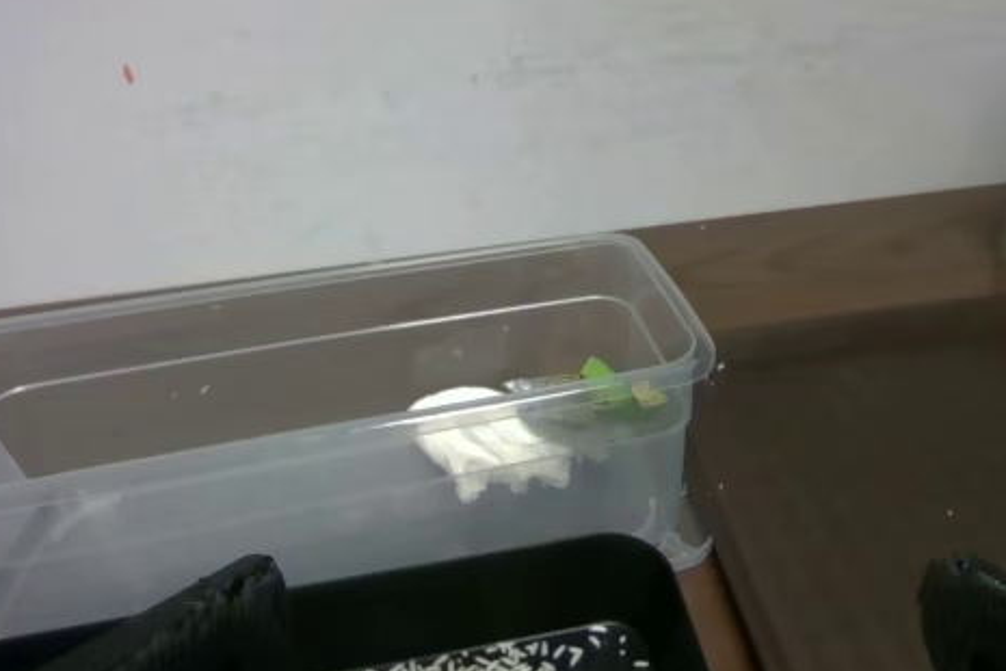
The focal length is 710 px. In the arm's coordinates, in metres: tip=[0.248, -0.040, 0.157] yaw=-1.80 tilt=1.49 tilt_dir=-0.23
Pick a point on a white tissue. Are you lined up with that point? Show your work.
White tissue: at (494, 451)
Spot straight below the gripper: below the picture
Error right in the picture: about -0.041 m
Error up in the picture: about 0.137 m
Picture right, in the arm's axes = (cos(yaw), sin(yaw)) = (cos(-1.80), sin(-1.80)) = (-0.227, -0.974)
Picture up, in the arm's axes = (-sin(yaw), cos(yaw)) = (0.974, -0.227)
Move = error right * picture right + error up * picture up = -0.041 * (-0.227, -0.974) + 0.137 * (0.974, -0.227) = (0.143, 0.009) m
Target = tip + move = (0.248, -0.040) + (0.143, 0.009) = (0.391, -0.031) m
Distance to move = sqrt(0.143^2 + 0.009^2) = 0.143 m
Lined up (within 0.02 m)? 0.143 >= 0.02, so no
